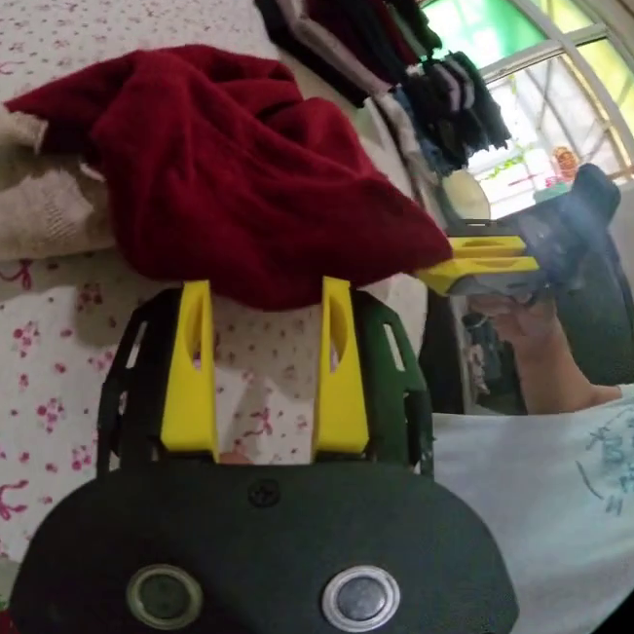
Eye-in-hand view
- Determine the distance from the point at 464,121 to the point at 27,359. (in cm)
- From the point at 464,121 to the point at 27,359 it is 116 cm.
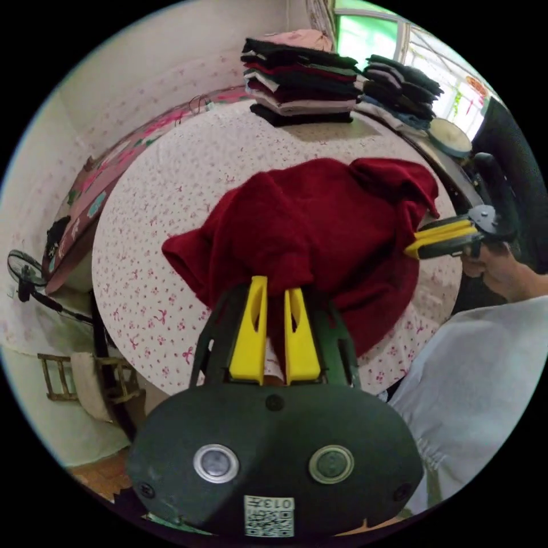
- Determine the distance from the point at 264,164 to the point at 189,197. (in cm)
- From the point at 264,164 to the point at 189,197 it is 20 cm.
